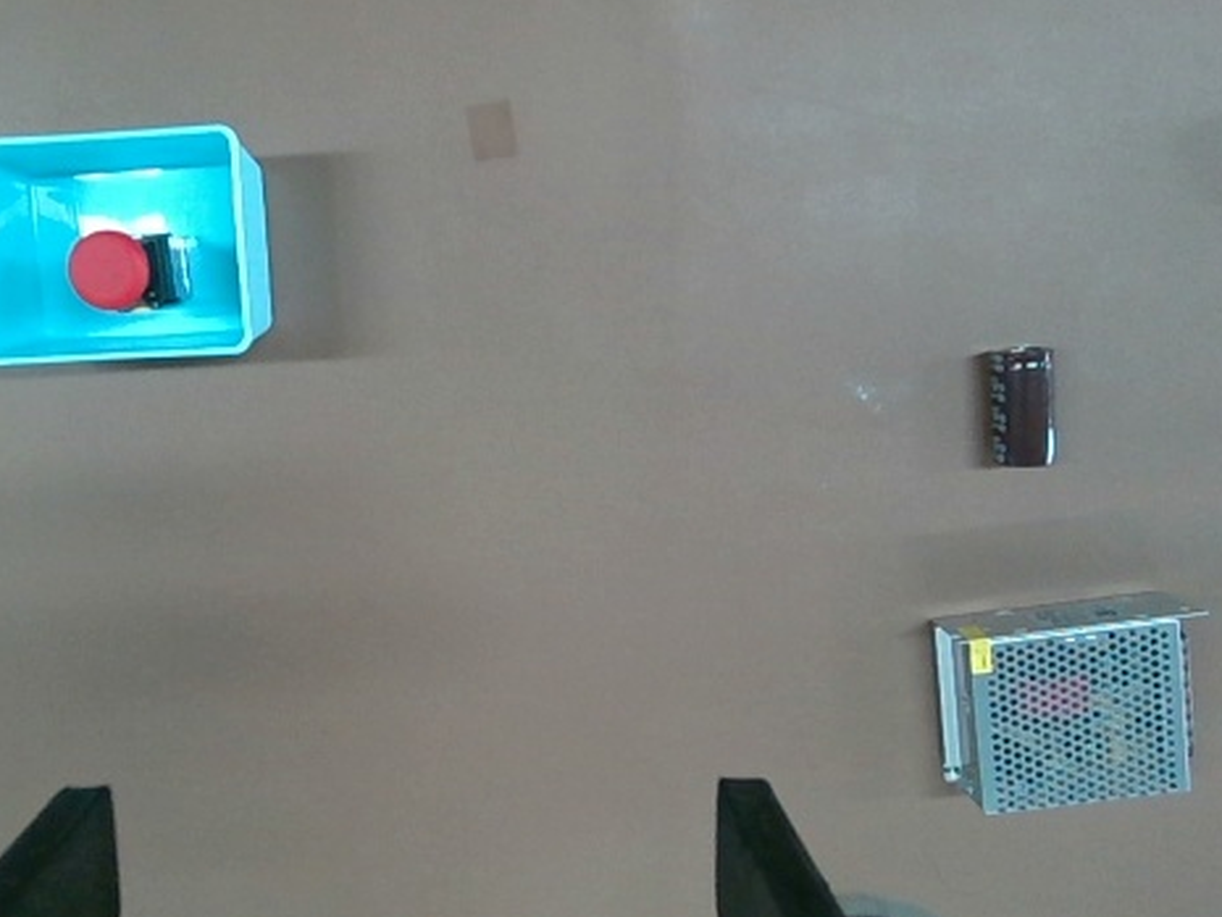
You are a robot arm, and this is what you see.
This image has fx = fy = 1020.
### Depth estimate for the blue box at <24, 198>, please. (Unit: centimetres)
54cm.

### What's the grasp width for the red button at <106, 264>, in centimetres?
4cm.

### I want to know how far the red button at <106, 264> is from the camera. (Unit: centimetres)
48cm.

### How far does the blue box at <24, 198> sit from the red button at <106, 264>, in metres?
0.10m.

